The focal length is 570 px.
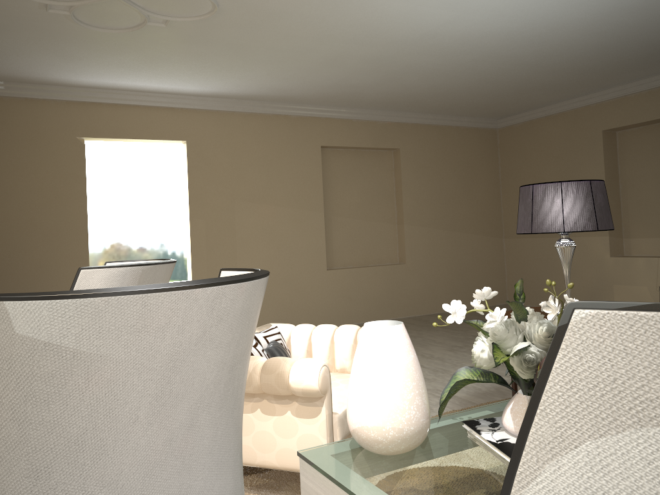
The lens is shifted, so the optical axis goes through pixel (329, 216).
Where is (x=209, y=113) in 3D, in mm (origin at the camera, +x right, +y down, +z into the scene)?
(-1171, -1005, 5560)

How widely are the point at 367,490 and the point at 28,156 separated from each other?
196 inches

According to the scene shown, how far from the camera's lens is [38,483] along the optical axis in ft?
1.81

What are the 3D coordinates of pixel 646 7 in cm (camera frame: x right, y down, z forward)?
(207, -137, 373)

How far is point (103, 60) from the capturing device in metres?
4.30

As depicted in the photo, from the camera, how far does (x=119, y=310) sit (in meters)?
0.54

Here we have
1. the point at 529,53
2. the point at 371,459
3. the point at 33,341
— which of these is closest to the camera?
the point at 33,341

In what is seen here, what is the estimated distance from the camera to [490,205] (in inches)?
284

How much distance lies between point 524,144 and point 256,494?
580 centimetres

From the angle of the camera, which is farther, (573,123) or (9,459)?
(573,123)

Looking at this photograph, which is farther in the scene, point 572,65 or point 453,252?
point 453,252

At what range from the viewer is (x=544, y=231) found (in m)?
2.82

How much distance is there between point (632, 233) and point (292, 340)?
471 cm

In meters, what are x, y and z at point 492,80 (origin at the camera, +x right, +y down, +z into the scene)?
(1.53, -1.29, 5.38)

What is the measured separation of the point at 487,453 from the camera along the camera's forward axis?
5200 mm

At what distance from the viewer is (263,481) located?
89.1 inches

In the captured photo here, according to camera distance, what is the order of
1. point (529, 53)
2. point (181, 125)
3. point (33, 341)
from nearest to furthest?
point (33, 341), point (529, 53), point (181, 125)

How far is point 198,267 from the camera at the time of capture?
214 inches

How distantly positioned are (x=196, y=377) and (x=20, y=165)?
191 inches

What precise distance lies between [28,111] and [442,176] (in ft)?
14.5

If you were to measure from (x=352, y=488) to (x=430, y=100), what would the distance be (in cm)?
447

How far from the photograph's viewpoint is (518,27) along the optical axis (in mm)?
3994

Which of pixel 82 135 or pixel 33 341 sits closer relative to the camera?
pixel 33 341
